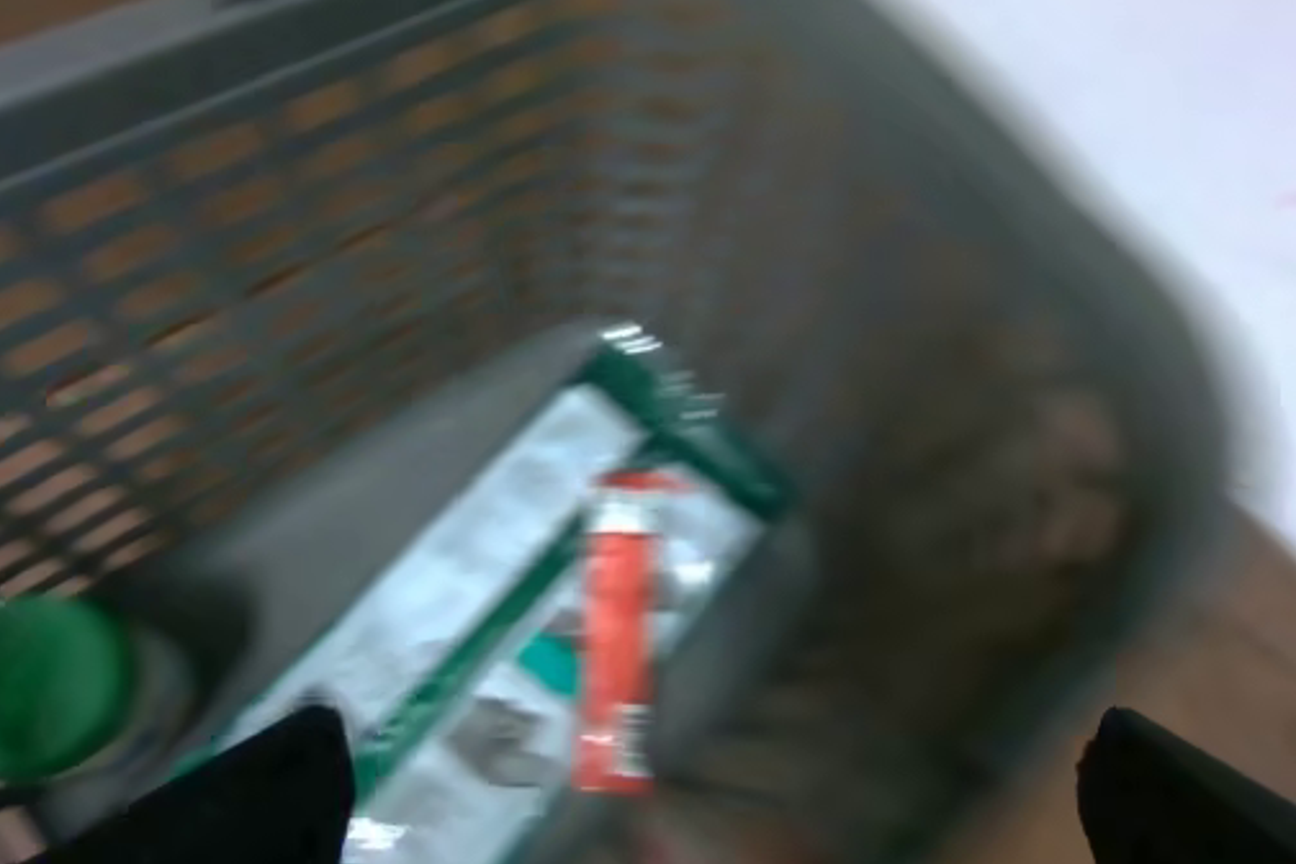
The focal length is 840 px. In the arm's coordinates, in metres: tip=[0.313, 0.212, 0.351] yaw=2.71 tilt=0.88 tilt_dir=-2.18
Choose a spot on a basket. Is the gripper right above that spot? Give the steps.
Basket: pixel (191, 227)
Where the gripper would land: (559, 798)
Error right in the picture ≈ -0.136 m
Error up in the picture ≈ 0.162 m
Picture right, in the arm's axes = (cos(yaw), sin(yaw)) = (cos(2.71), sin(2.71)) = (-0.908, 0.418)
Picture up, in the arm's axes = (-sin(yaw), cos(yaw)) = (-0.418, -0.908)
Move = error right × picture right + error up × picture up = -0.136 × (-0.908, 0.418) + 0.162 × (-0.418, -0.908) = (0.056, -0.204) m
Goal = tip + move = (0.313, 0.212) + (0.056, -0.204) = (0.369, 0.008) m
Distance to move = √(0.056² + (-0.204)²) = 0.212 m
Lined up (within 0.02 m)? 0.212 ≥ 0.02, so no
